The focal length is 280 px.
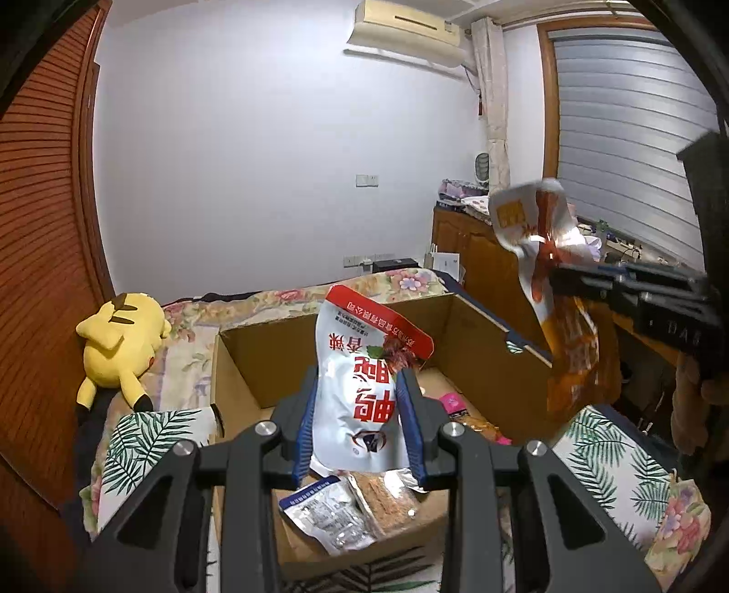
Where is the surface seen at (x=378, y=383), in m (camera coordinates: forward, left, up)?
(0.129, -0.008, -0.038)

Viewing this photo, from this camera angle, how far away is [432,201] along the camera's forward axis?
6.963 feet

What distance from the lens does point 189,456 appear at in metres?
0.060

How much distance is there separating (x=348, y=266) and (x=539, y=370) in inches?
76.15

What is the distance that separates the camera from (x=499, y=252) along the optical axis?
1581 mm

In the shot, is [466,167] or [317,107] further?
[466,167]

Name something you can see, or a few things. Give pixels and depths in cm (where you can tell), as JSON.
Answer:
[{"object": "open cardboard box", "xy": [255, 356], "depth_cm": 29.9}, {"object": "leaf-print cloth", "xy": [611, 461]}, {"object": "yellow plush toy", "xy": [123, 342], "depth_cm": 59.2}, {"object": "orange bag", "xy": [547, 256], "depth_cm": 14.9}]

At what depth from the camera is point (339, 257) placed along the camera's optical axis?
2.062m

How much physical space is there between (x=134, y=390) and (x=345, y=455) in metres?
0.733

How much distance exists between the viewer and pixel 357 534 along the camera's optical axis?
0.184 m

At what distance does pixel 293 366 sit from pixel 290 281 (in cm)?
175.4

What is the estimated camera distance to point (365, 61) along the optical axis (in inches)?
55.77

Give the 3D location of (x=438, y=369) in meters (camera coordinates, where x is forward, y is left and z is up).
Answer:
(0.413, -0.119, -0.102)

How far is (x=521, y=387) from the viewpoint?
26.8 cm

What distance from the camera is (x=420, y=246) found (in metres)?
2.278

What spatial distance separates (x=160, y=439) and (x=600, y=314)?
465mm

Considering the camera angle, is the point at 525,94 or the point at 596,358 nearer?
the point at 596,358

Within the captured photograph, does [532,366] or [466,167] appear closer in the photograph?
[532,366]
